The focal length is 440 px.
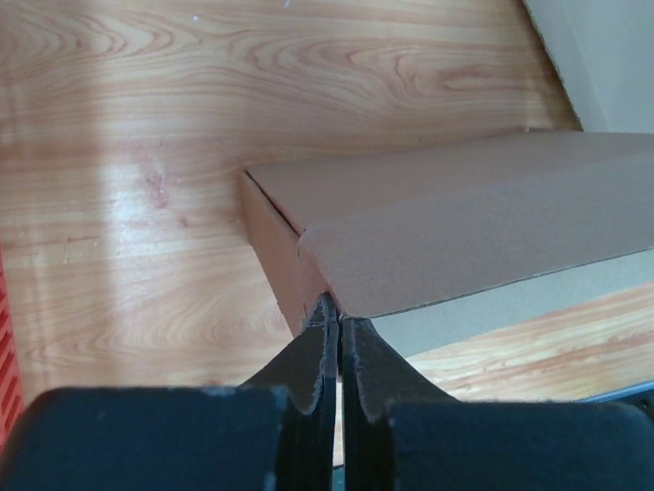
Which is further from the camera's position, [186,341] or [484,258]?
[186,341]

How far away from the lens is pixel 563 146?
0.909 ft

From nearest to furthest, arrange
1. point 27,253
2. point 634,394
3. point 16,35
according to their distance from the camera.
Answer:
point 16,35
point 27,253
point 634,394

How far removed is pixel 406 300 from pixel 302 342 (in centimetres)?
5.4

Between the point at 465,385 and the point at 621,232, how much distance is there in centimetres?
32.2

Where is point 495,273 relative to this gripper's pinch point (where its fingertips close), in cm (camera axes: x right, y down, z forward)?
(5.6, -0.9, 0.8)

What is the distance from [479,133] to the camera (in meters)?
0.384

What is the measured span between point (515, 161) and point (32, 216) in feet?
1.022

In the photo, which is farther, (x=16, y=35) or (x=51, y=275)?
(x=51, y=275)

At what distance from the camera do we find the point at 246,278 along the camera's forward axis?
35.8 cm

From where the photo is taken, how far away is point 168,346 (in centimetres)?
35.3

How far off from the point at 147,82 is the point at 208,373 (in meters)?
0.228

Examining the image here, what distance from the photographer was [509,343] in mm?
460

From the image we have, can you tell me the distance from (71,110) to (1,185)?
0.066m

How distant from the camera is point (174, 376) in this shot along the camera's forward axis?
1.186 feet

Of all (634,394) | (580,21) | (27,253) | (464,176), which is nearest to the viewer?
(464,176)

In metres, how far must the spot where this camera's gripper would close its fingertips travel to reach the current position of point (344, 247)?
0.024

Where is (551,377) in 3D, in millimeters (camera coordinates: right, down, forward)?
(259, 153, 494)

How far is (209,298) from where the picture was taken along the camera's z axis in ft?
1.158

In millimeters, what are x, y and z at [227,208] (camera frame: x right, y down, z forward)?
(-75, -28, 339)

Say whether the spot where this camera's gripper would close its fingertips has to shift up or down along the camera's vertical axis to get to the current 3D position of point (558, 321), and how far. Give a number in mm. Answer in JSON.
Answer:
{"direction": "down", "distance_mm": 65}

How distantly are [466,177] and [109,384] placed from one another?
306 mm

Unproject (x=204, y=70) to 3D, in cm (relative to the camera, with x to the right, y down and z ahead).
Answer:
(-8.4, -12.1, 30.9)

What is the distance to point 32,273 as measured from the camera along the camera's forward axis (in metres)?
0.311

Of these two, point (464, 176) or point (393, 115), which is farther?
point (393, 115)

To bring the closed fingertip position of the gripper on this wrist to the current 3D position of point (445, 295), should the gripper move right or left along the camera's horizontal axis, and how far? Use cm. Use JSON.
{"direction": "right", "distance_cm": 3.5}

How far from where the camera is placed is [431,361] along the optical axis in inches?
17.20
